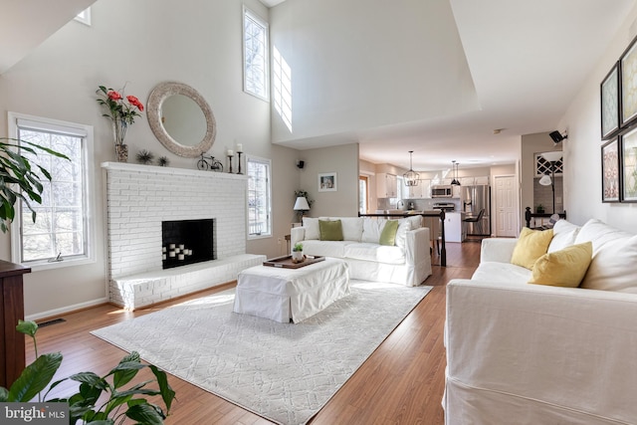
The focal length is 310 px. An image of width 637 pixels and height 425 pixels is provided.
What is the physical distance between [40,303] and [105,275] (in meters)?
0.64

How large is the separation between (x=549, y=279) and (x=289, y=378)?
161 centimetres

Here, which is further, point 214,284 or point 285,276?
point 214,284

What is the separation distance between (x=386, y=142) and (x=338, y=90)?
5.47 feet

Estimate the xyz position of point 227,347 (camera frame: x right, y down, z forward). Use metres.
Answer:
(-0.72, 1.07, 2.49)

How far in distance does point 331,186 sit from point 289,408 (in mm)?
5452

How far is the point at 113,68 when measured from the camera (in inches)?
155

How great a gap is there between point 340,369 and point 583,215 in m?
3.54

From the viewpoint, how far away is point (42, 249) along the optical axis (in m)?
3.35

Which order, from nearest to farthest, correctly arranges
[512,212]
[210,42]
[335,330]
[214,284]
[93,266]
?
[335,330], [93,266], [214,284], [210,42], [512,212]

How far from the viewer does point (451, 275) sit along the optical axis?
489cm

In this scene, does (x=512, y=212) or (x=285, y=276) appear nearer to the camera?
(x=285, y=276)

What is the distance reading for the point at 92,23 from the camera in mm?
3709

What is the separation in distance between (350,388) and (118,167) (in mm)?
3556

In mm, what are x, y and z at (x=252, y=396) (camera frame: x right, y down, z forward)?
(-393, 1092, 1862)

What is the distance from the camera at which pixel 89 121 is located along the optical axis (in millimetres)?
3678

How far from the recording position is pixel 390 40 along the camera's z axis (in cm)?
514

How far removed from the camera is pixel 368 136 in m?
6.10

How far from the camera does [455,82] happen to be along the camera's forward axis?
4.59 metres

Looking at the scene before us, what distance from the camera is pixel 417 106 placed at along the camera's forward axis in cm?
491

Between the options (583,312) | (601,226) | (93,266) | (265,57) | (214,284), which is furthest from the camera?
(265,57)

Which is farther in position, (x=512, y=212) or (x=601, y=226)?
(x=512, y=212)

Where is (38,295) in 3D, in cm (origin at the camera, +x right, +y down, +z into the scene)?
(-293, 86, 329)
